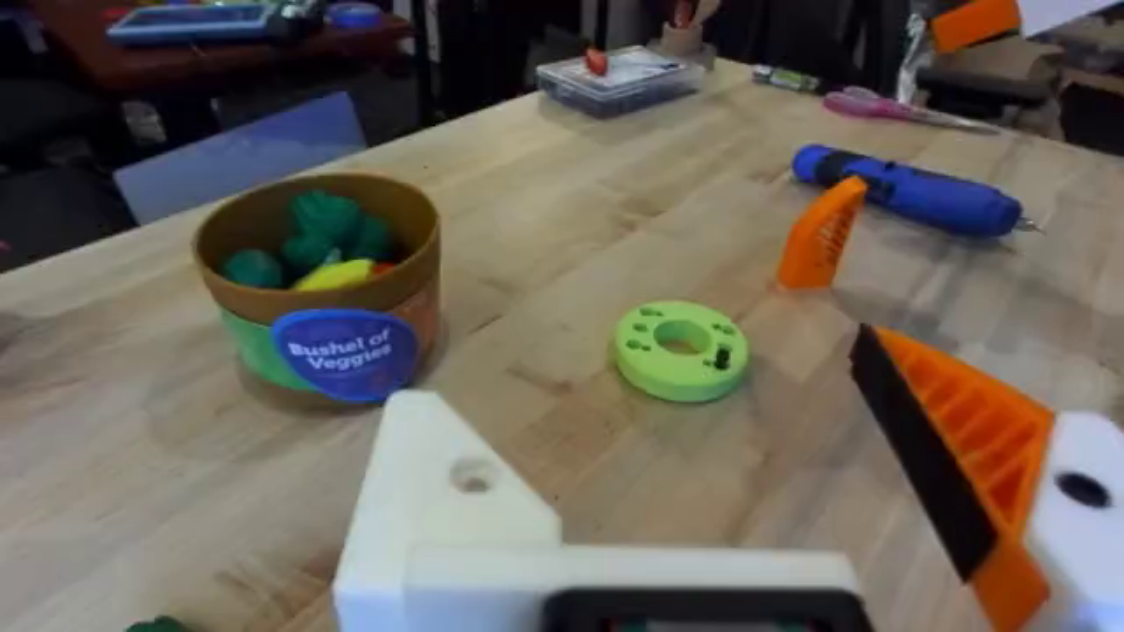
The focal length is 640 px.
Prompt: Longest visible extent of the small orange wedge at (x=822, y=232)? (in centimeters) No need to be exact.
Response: About 9 centimeters, I think.

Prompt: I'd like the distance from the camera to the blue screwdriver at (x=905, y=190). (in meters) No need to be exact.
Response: Depth: 0.60 meters.

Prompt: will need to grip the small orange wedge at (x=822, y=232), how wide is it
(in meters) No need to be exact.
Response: That'd be about 0.04 meters.

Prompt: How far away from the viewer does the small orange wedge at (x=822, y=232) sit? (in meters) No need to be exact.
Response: It's 0.48 meters away.

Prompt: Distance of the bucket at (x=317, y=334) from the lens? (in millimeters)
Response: Depth: 334 millimeters.

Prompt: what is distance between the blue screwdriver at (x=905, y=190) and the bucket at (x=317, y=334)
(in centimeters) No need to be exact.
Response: Roughly 54 centimeters in a straight line.

